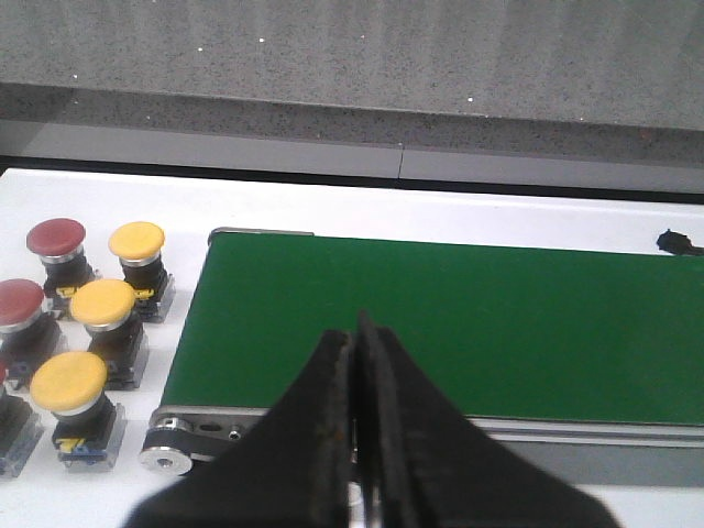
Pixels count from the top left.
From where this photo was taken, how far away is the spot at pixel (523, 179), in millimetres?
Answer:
595 millimetres
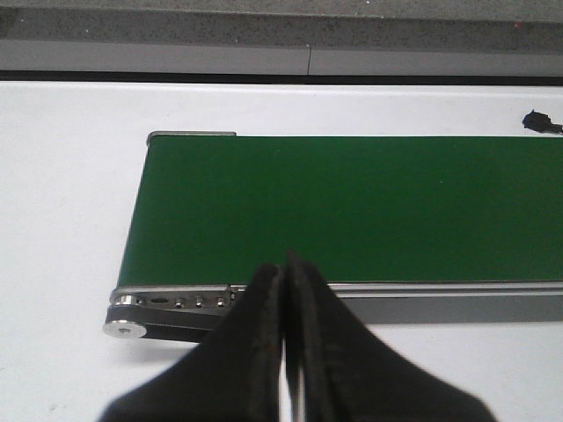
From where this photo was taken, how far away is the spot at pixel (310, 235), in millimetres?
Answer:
331 millimetres
